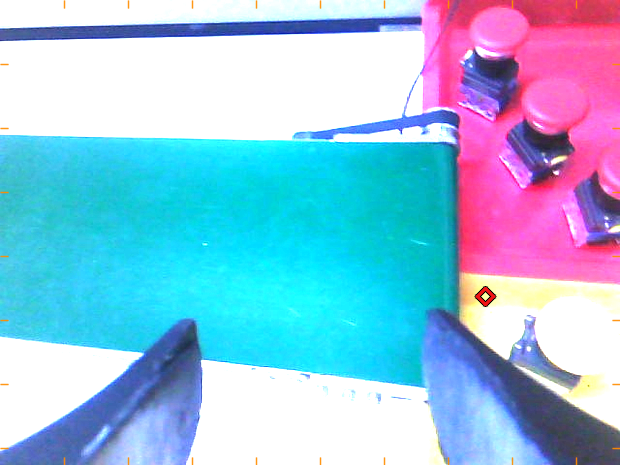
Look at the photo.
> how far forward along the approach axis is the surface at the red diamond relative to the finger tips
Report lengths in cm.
18.5 centimeters
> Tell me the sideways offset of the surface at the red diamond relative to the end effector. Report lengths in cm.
right 11.5 centimeters
